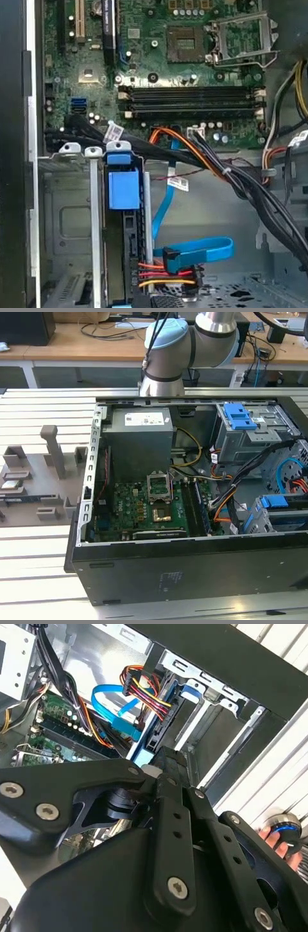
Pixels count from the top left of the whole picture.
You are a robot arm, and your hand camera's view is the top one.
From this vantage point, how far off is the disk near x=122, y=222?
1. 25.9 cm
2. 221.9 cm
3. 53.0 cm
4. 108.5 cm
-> 1. 25.9 cm
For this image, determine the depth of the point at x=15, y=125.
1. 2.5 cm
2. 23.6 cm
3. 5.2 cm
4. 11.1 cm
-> 2. 23.6 cm
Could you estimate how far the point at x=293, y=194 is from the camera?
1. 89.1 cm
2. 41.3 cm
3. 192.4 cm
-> 2. 41.3 cm
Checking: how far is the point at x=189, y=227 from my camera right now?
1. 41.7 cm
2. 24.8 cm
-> 1. 41.7 cm
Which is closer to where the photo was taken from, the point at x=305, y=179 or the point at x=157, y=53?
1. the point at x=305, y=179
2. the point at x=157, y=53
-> 1. the point at x=305, y=179
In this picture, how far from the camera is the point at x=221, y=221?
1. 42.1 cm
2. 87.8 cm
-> 1. 42.1 cm
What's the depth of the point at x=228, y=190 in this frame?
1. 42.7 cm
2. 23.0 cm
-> 1. 42.7 cm
